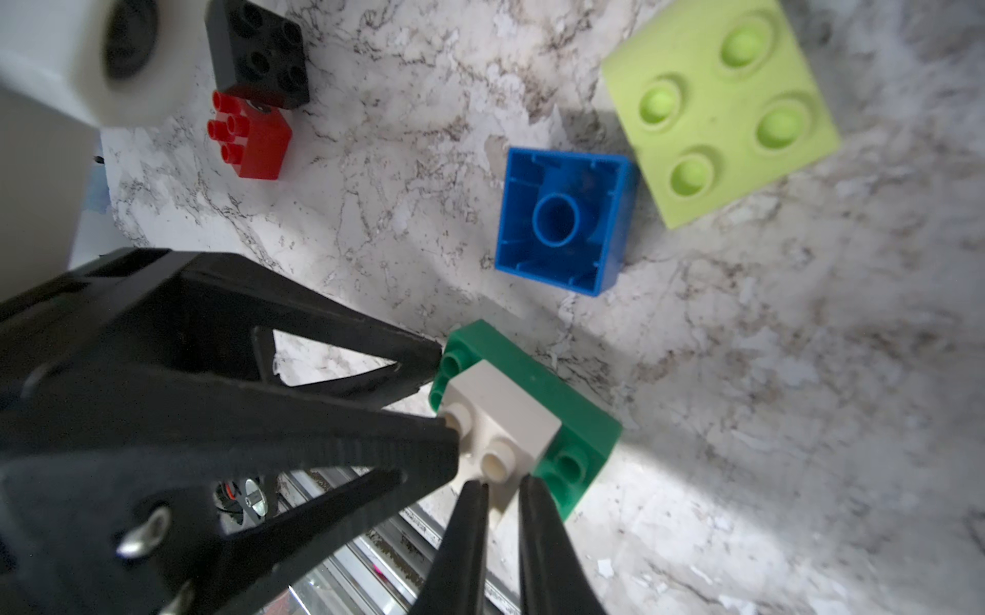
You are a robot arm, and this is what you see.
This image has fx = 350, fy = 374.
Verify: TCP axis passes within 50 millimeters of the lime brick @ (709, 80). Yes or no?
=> no
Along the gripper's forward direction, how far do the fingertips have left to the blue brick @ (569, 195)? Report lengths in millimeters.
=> around 30 millimeters
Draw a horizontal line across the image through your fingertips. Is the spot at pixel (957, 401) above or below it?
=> above
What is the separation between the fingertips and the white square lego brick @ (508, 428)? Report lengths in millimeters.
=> around 20 millimeters
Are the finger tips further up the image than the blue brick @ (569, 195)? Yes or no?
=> no
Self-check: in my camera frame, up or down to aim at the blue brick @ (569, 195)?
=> up
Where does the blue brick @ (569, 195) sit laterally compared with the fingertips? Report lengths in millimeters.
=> right: 19 millimeters
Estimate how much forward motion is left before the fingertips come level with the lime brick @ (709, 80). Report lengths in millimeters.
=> around 20 millimeters
